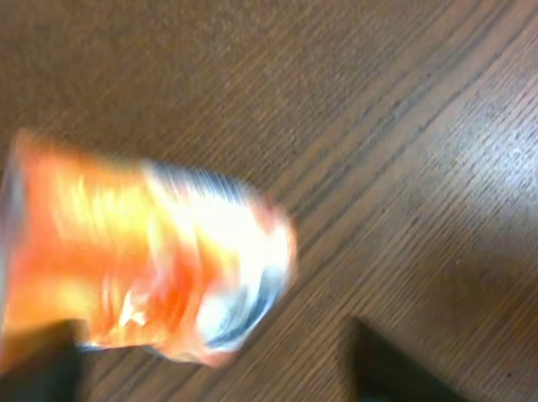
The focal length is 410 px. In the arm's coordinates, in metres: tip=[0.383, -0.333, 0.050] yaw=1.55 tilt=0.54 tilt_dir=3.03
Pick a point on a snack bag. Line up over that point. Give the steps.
Snack bag: pixel (139, 249)
Where the gripper would land: (207, 300)
Error right in the image ~ -0.021 m
Error up in the image ~ 0.020 m
Image right, in the arm's axes = (cos(yaw), sin(yaw)) = (cos(1.55), sin(1.55)) = (0.021, 1.000)
Image up, in the arm's axes = (-sin(yaw), cos(yaw)) = (-1.000, 0.021)
Move = error right * image right + error up * image up = -0.021 * (0.021, 1.000) + 0.020 * (-1.000, 0.021) = (-0.020, -0.021) m
New position = tip + move = (0.383, -0.333) + (-0.020, -0.021) = (0.363, -0.354) m
Length of the move = sqrt((-0.020)**2 + (-0.021)**2) = 0.029 m
Already lined up (within 0.02 m)? 0.029 >= 0.02, so no
